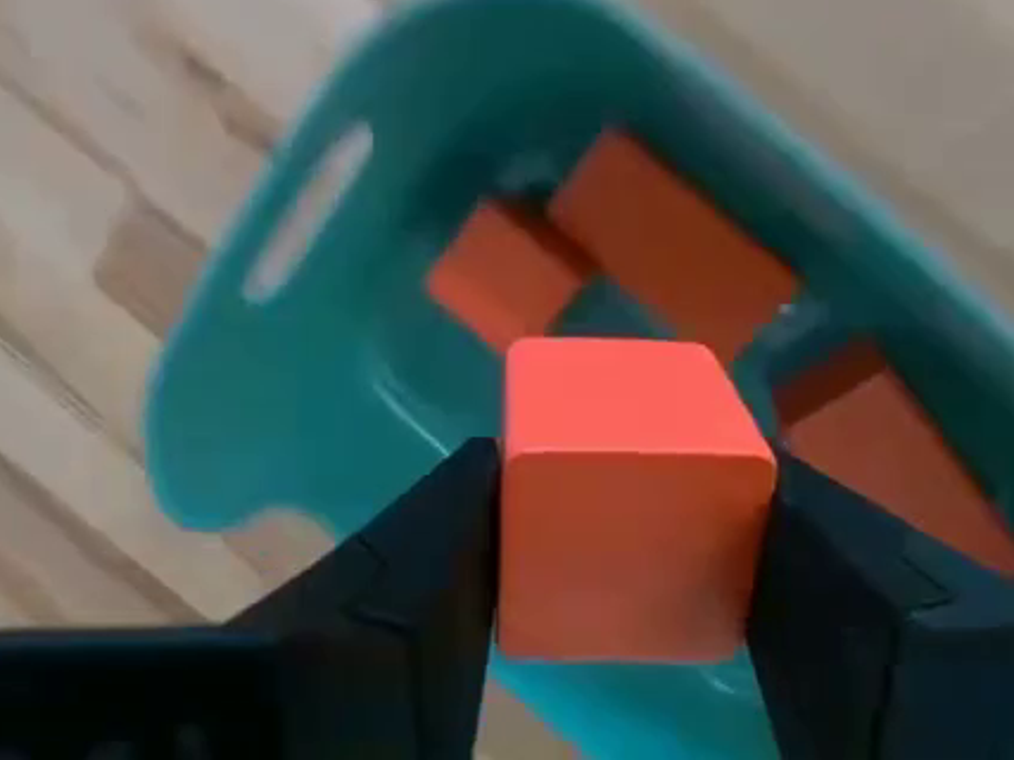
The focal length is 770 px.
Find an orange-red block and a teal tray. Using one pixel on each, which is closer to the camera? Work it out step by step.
Orange-red block: pixel (637, 454), depth: about 8.2 cm
Teal tray: pixel (326, 383), depth: about 21.8 cm
Depths: 8.2 < 21.8
Closer to the camera: orange-red block
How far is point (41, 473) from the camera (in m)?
0.29
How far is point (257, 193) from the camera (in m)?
0.14
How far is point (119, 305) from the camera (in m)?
0.26
